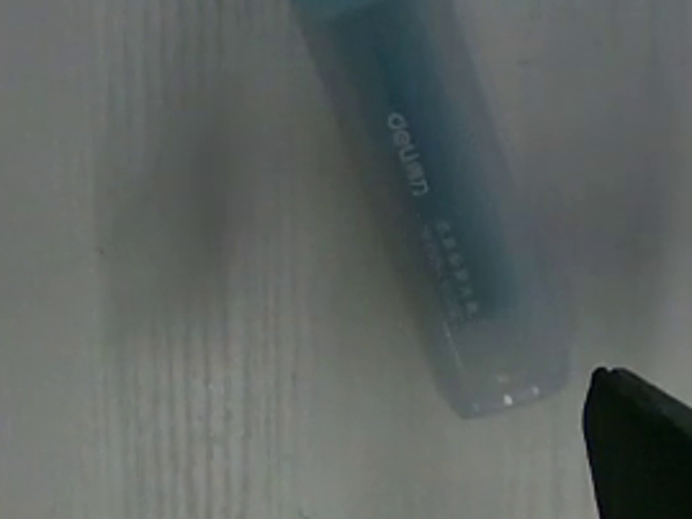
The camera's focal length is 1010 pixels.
Looking through the camera, the spot at pixel x=551, y=350 is about 178 mm away.
The spot at pixel x=68, y=224 has a depth from the camera of 184 mm.
Measured from the camera, the spot at pixel x=484, y=355 is 174 mm away.
The estimated depth of the spot at pixel x=364, y=294 from the camera is 181 mm.
The real-world distance between the spot at pixel x=551, y=350 and the spot at pixel x=364, y=294 is approximately 35 mm.
